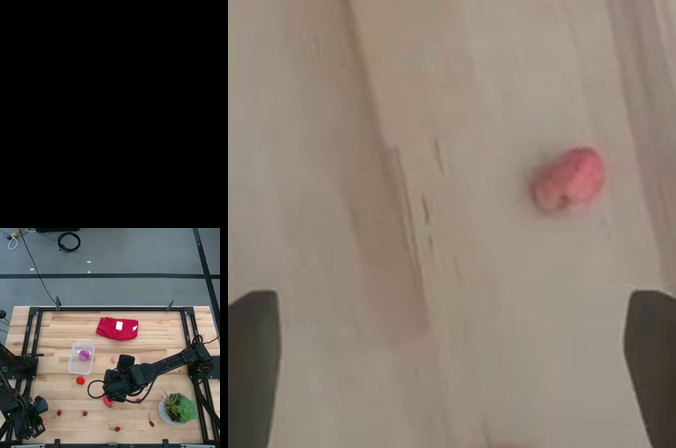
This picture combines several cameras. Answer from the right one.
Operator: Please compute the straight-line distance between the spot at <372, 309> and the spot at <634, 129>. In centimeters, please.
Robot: 14.1 cm
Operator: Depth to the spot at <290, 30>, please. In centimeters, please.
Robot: 26.5 cm
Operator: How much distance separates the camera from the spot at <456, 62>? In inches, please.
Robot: 11.5 in
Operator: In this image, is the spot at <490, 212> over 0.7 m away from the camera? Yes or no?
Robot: No
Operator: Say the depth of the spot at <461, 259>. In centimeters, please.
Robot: 29.1 cm
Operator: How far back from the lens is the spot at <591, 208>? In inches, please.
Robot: 12.4 in
